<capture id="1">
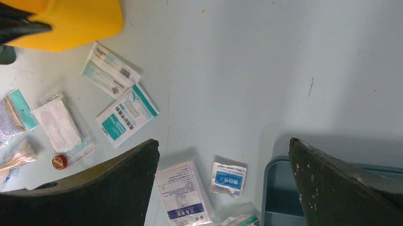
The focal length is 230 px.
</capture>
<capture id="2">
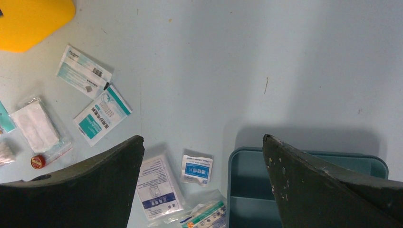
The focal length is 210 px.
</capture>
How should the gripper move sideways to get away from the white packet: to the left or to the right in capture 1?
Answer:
right
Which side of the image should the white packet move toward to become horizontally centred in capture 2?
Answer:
right
